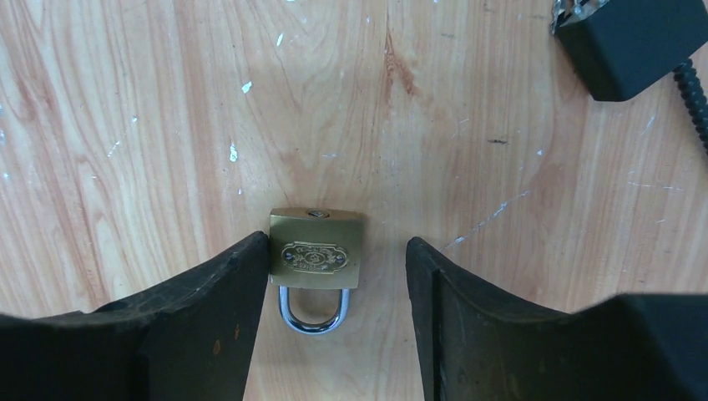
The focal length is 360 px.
**Question:** What's the sideways correction so the jaws line up with the small brass padlock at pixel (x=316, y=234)?
**Answer:** Left: 0.3 inches

**Question:** the depth at the small brass padlock?
A: 3.9 inches B: 2.7 inches C: 5.5 inches D: 7.9 inches
**Answer:** C

